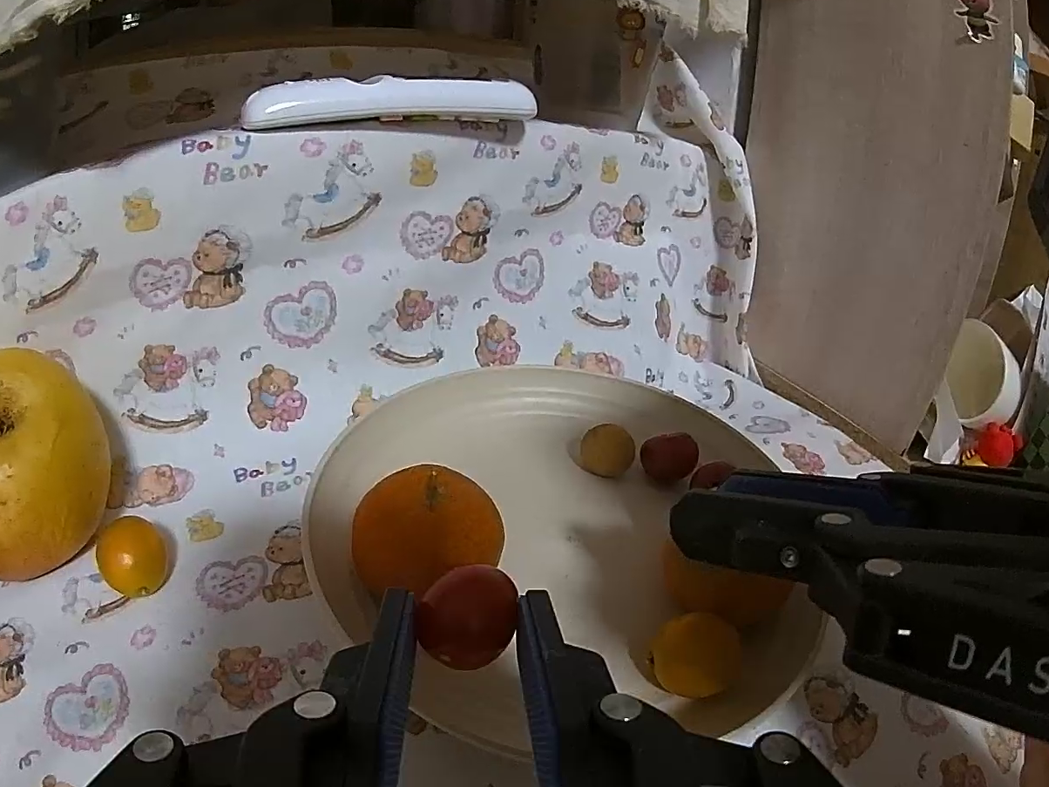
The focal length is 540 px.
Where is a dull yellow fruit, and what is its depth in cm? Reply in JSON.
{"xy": [697, 656], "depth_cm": 14.0}
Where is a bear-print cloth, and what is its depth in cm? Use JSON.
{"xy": [237, 291], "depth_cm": 22.3}
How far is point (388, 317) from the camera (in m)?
0.270
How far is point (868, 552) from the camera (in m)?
0.073
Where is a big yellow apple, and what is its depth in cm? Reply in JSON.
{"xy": [15, 460], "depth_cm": 13.7}
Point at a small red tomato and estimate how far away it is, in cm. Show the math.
Position in the image: (464, 617)
Endpoints: (466, 566), (466, 669)
Size in the image = 669 - 566 = 103 px
Actual size ≈ 2.4 cm
Distance from the camera = focal length × actual size / size in the image = 540 × 2.4 / 103 = 12.6 cm
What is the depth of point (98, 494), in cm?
17.8
